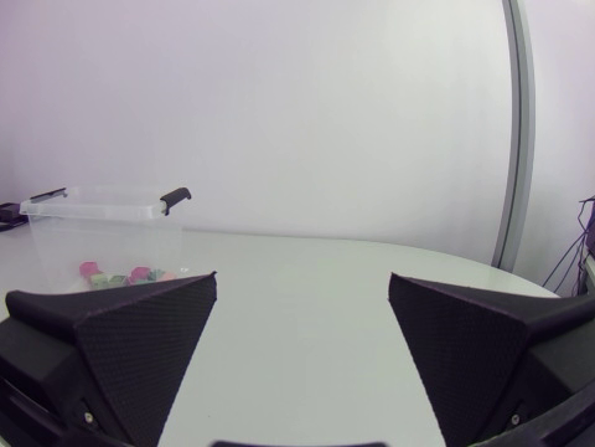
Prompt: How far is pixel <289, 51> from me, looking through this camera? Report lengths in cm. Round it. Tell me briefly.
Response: That's 68cm.

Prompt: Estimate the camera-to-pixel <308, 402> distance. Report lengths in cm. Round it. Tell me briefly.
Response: Estimated at 26cm.

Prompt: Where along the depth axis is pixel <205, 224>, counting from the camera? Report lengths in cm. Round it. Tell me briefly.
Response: The depth is 82cm.

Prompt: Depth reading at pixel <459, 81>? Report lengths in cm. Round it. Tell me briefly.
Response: Close to 69cm.

